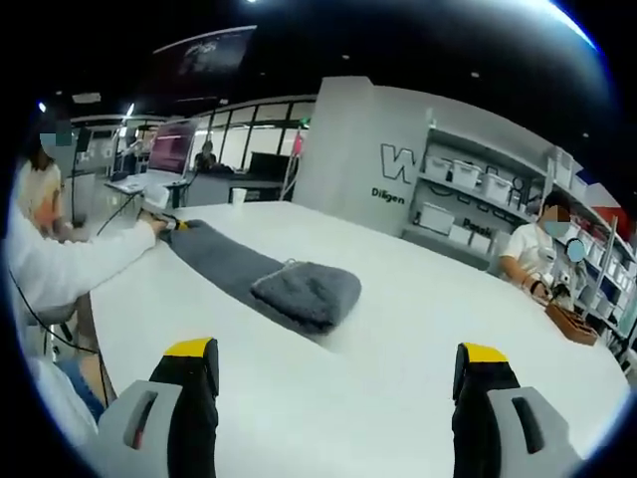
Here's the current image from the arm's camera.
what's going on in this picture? a partly folded dark grey towel lies on a big white table between two gripper jaws, with people around the table and shelves of white bins in the back.
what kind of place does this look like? an office or lab-style workspace
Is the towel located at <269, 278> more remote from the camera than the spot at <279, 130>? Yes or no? No
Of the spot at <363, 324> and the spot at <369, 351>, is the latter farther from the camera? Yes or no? No
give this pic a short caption folding a grey towel
